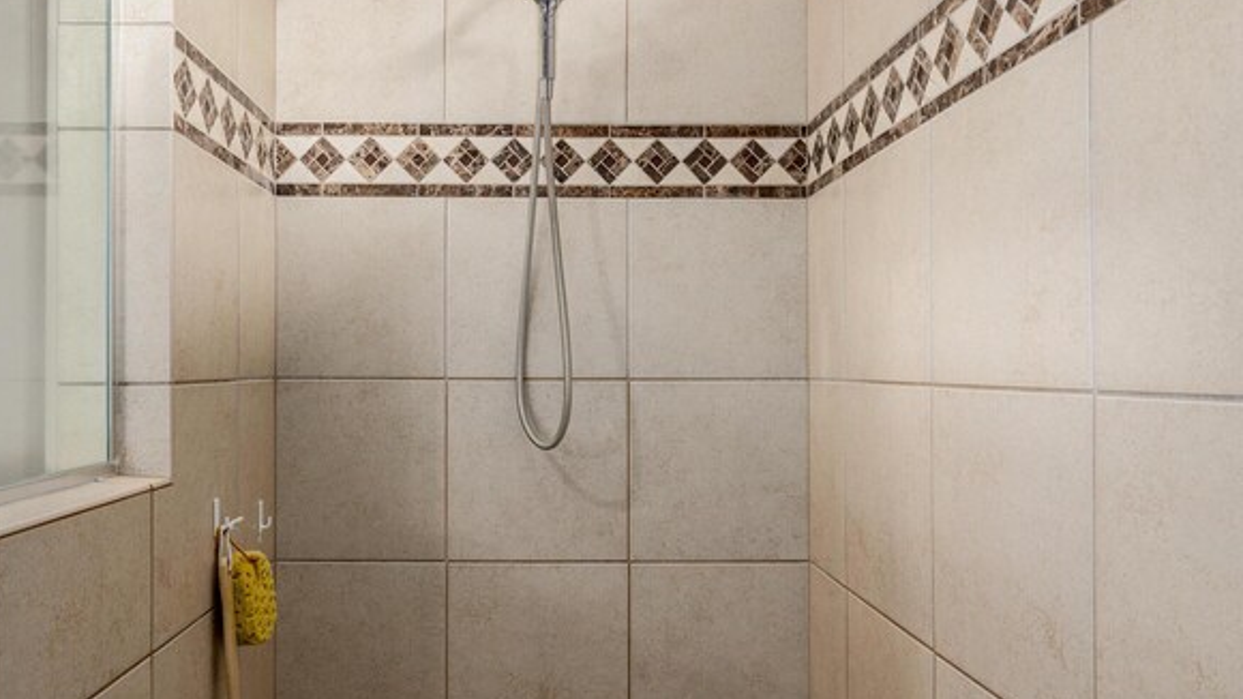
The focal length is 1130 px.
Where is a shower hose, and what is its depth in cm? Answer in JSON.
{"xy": [558, 284], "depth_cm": 190.5}
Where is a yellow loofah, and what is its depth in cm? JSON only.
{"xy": [253, 597], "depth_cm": 167.4}
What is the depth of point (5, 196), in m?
1.33
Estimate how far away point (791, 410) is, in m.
2.01
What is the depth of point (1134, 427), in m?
1.10
